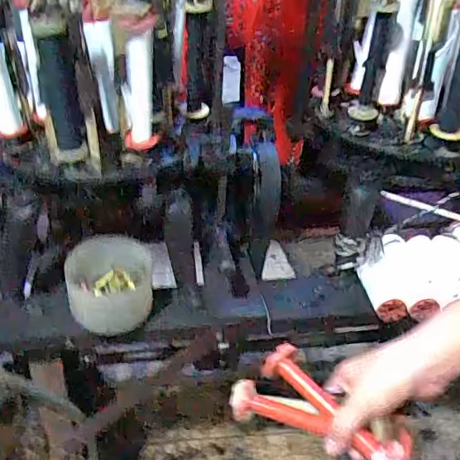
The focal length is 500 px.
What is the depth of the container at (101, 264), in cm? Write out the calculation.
Edge pixels: (108, 234), (108, 336)
True span ≈ 14.2 cm
Apparent span = 336 − 234 = 102 px
Depth = focal length × true span ÷ apparent span = 500 × 14.2 ÷ 102 = 69.6 cm
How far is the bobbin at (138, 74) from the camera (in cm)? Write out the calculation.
Edge pixels: (140, 19), (143, 151)
True span ≈ 15.8 cm
Apparent span = √((143 − 140)² + (151 − 19)²) = 132 px
Depth = focal length × true span ÷ apparent span = 500 × 15.8 ÷ 132 = 59.8 cm
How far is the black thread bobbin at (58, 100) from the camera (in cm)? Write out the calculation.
Edge pixels: (49, 21), (72, 163)
True span ≈ 16.9 cm
Apparent span = √((72 − 49)² + (163 − 21)²) = 144 px
Depth = focal length × true span ÷ apparent span = 500 × 16.9 ÷ 144 = 58.7 cm
